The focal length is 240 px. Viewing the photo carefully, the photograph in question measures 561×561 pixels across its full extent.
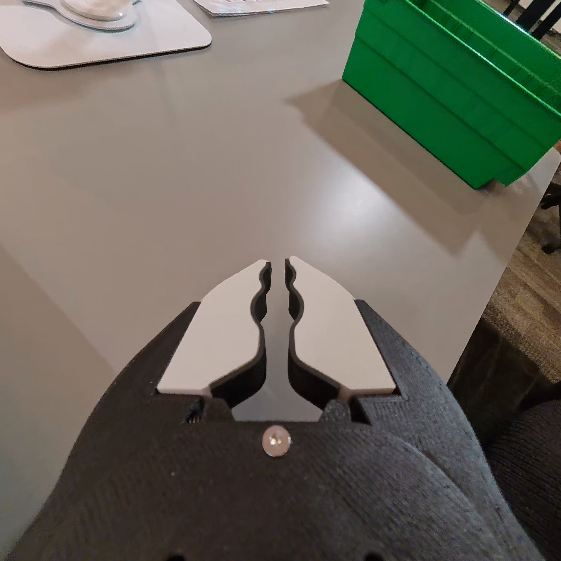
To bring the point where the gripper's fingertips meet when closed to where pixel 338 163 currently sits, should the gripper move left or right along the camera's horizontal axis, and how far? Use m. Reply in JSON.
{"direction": "right", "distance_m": 0.071}

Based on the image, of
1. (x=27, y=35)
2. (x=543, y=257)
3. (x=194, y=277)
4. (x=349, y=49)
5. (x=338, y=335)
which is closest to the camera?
(x=338, y=335)

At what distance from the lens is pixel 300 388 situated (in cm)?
7.5

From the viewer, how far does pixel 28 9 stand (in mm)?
253

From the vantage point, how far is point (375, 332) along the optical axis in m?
0.080

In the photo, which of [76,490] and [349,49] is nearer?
[76,490]

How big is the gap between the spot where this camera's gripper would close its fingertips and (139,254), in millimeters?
116

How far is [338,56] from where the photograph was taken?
396mm

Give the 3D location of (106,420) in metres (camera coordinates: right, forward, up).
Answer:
(-0.043, 0.057, -0.034)

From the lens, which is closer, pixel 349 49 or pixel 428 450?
pixel 428 450

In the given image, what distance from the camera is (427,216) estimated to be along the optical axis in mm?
288

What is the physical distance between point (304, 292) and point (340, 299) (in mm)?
15

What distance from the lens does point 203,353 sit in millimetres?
74

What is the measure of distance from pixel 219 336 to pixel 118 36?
395 millimetres

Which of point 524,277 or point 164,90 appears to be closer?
point 164,90

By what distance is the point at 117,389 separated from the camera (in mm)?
64

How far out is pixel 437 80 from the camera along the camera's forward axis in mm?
292

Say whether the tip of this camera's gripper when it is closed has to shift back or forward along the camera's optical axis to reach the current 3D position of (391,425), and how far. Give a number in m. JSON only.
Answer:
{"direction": "back", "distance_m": 0.088}

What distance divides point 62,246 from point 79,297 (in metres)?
0.043

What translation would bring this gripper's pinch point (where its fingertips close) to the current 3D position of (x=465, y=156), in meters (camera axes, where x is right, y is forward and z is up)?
(0.251, 0.175, 0.158)

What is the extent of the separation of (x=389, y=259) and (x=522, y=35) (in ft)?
1.411

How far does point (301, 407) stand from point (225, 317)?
0.117 m

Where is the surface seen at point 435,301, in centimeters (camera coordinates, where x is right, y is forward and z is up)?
(15.7, 23.8, -2.1)

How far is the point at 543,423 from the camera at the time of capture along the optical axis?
24.0 centimetres

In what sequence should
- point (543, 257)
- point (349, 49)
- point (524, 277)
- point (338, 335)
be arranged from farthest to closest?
point (543, 257)
point (524, 277)
point (349, 49)
point (338, 335)

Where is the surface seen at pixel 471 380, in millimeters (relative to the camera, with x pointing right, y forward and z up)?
(226, 280, -119)

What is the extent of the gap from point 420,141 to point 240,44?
11.63 inches
